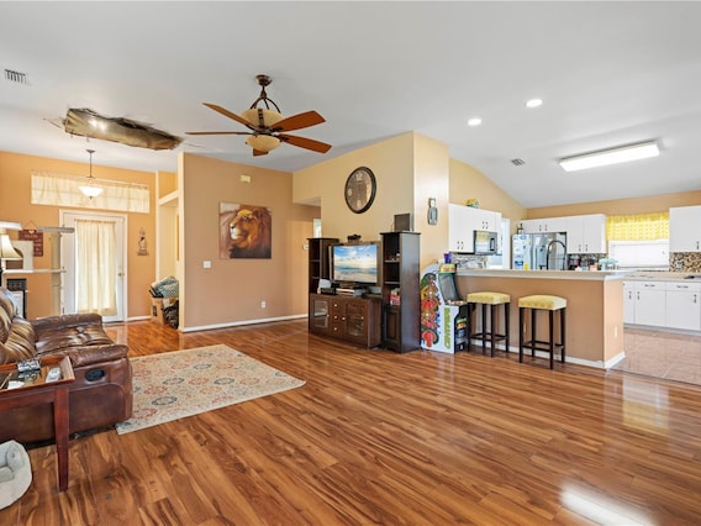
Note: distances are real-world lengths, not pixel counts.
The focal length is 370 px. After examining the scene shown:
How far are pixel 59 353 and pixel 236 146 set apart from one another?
3.99 meters

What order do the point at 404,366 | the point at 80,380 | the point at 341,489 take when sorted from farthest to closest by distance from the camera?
1. the point at 404,366
2. the point at 80,380
3. the point at 341,489

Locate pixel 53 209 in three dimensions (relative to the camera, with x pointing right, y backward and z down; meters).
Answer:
(-5.19, -6.48, -0.94)

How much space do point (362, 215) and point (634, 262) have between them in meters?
5.47

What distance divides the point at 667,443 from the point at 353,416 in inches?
82.8

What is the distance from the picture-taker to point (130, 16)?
265 cm

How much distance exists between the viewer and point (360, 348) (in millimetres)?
5069

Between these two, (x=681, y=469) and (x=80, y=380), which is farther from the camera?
(x=80, y=380)

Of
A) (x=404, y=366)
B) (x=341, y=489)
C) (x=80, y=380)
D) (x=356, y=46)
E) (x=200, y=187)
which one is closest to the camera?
(x=341, y=489)

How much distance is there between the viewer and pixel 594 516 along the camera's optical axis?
172 centimetres

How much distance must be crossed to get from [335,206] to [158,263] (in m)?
3.97

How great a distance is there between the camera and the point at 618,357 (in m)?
4.38

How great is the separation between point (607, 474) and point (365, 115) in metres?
4.04

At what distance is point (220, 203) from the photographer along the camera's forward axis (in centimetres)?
649

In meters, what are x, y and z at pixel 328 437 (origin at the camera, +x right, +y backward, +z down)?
(-0.15, -2.52, 1.20)

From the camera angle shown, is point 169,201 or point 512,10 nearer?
point 512,10

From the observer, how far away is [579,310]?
14.0 feet

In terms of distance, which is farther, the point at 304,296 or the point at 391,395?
the point at 304,296

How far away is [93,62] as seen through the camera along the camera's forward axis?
3.28 m

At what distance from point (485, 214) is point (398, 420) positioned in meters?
4.92

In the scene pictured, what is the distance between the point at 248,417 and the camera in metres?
2.84

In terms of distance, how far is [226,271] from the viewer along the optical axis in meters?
6.58

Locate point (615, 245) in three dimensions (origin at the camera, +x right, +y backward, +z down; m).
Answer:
(5.21, -7.17, -0.35)
